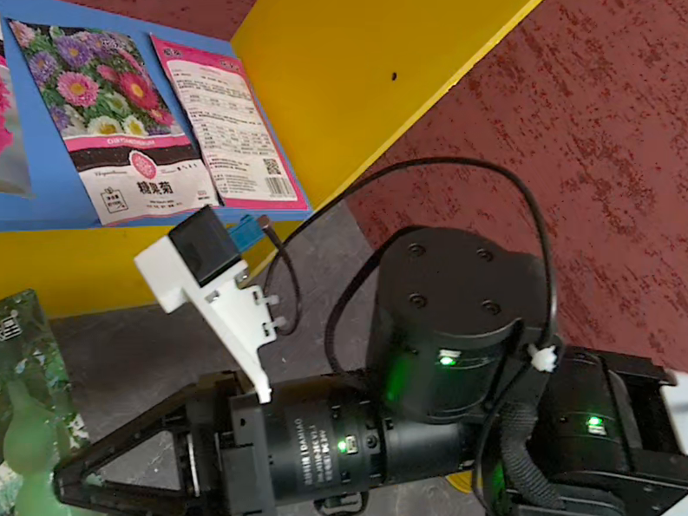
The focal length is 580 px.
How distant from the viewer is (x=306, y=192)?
1.844 ft

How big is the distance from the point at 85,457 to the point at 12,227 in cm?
15.1

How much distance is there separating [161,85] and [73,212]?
17.3 cm

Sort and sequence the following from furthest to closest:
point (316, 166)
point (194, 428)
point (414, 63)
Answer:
point (316, 166)
point (414, 63)
point (194, 428)

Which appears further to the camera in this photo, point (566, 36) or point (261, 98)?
point (566, 36)

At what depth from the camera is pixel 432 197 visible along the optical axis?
0.89 metres

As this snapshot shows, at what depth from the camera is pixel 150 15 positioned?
0.76m

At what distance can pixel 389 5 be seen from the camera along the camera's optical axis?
496mm

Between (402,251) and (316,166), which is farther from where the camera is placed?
(316,166)

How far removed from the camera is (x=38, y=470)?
26.5 cm

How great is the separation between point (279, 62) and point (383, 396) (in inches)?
15.57

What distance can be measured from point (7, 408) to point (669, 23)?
74.3cm

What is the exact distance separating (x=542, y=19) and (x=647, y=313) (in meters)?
0.35

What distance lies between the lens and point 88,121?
40.5 centimetres

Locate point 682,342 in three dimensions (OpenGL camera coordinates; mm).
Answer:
(377, -94, -742)

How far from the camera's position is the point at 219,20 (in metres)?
0.85

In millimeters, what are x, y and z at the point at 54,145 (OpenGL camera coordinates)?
(-200, 72, -378)

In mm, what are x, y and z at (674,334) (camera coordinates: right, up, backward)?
(370, -86, -745)

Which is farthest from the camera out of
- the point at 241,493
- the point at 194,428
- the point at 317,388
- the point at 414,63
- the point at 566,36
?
the point at 566,36

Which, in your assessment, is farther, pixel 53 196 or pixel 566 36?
pixel 566 36

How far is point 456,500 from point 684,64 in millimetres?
516

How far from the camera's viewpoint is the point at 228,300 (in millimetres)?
281

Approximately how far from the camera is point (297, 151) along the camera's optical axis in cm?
56.6
